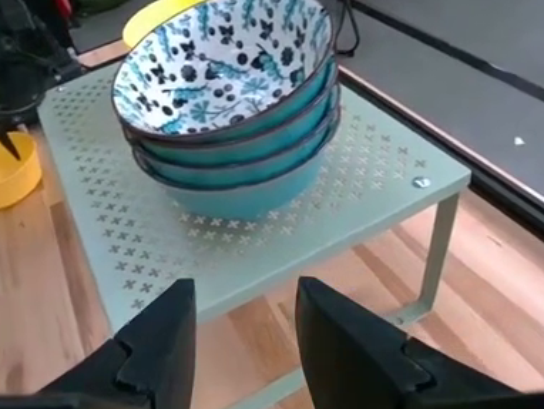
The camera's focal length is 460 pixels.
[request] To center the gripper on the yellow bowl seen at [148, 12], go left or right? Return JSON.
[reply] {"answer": "left"}
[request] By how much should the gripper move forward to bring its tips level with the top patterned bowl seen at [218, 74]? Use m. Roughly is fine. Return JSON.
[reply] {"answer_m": 0.21}
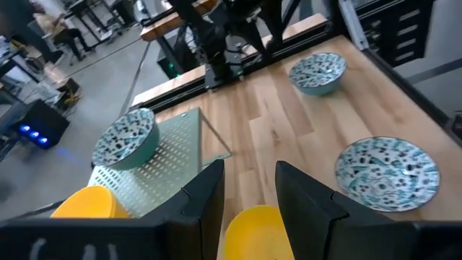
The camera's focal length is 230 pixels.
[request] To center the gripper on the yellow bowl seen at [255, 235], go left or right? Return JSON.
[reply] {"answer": "right"}
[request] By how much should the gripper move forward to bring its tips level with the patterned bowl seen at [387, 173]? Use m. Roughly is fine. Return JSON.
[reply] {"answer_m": 0.23}
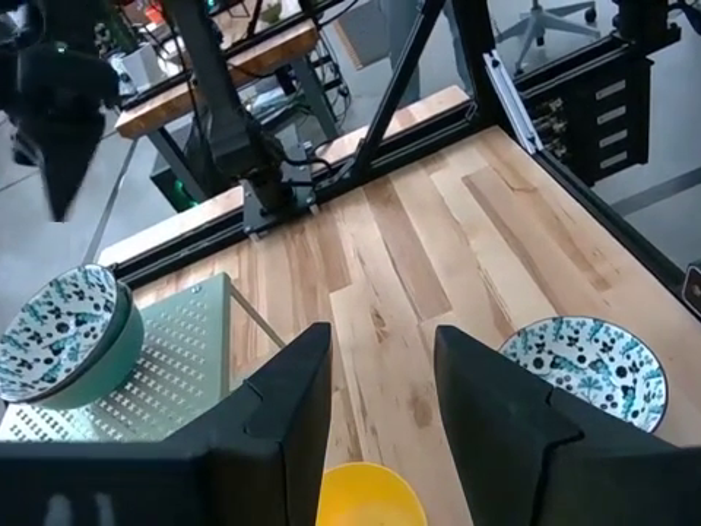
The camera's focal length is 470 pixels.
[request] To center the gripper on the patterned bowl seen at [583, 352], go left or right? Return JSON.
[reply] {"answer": "right"}
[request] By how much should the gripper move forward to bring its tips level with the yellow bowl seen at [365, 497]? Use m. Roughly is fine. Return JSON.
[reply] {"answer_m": 0.22}
